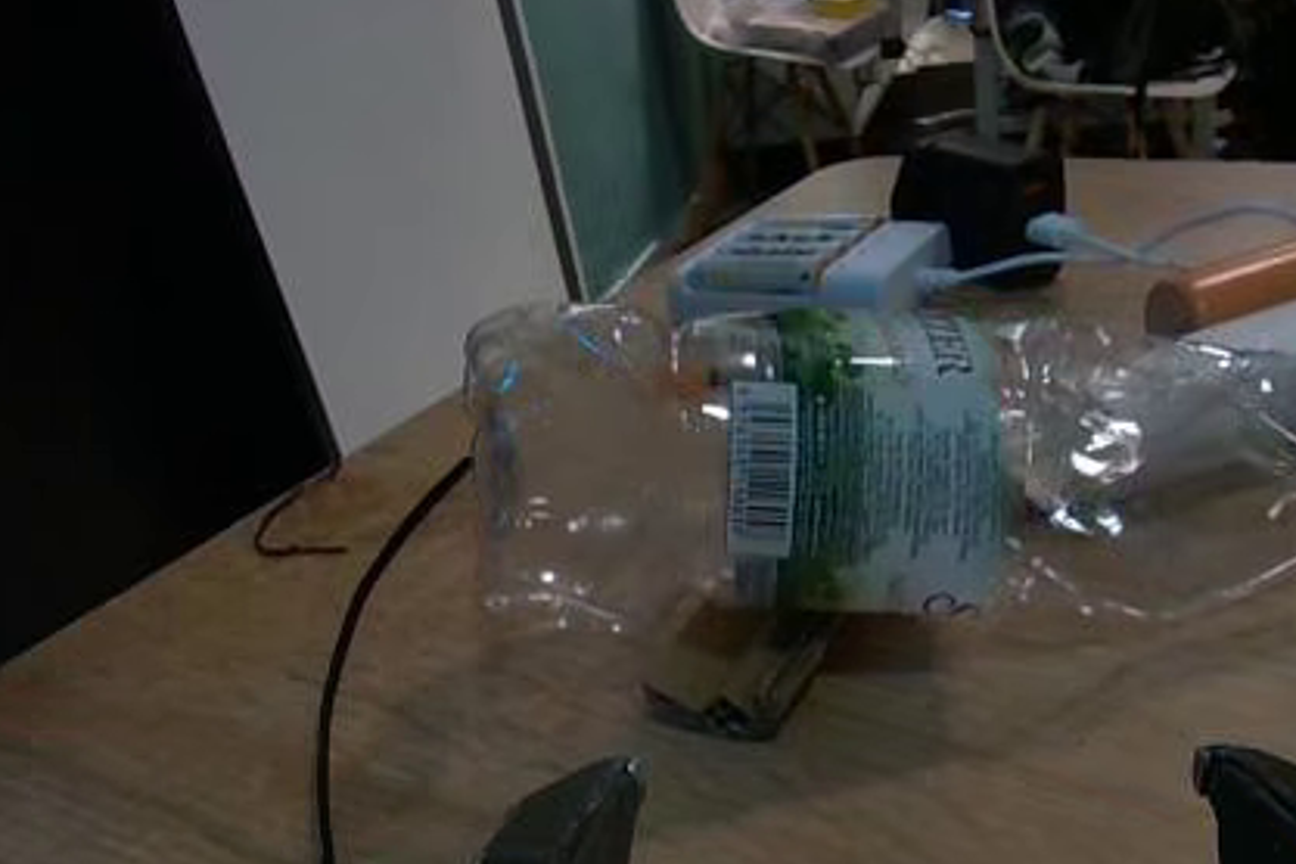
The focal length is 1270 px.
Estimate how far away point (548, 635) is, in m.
0.27
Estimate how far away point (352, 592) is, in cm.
30.3
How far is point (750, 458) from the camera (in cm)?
22.0
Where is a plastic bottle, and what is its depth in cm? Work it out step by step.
Location: (933, 464)
Edge pixels: (992, 330), (992, 610)
Span in pixels = 610 - 330 = 280 px
Real span ≈ 5.4 cm
Distance = focal length × real span / span in pixels = 1270 × 5.4 / 280 = 24.5 cm
